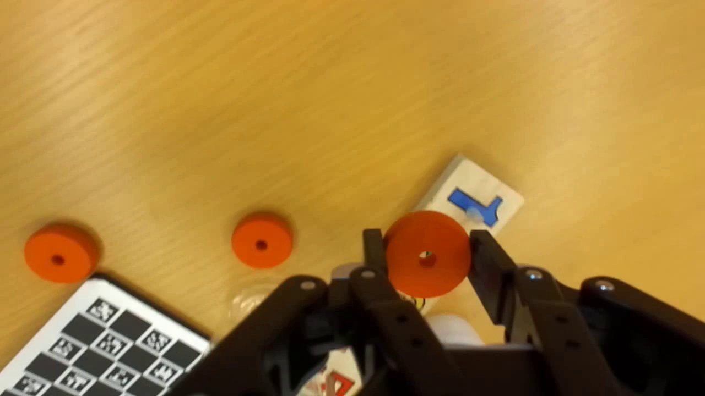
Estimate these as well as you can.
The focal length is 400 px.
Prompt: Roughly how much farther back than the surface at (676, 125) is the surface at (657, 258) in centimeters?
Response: 4.8 centimetres

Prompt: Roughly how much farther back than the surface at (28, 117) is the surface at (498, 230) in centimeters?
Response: 5.1 centimetres

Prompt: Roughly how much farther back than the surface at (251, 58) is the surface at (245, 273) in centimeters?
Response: 5.6 centimetres

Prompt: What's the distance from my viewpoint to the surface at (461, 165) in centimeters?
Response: 24.2 centimetres

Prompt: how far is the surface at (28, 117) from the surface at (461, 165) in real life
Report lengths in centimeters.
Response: 23.8 centimetres

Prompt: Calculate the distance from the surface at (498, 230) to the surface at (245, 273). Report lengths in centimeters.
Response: 16.8 centimetres

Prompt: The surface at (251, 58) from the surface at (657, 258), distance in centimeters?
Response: 32.1 centimetres

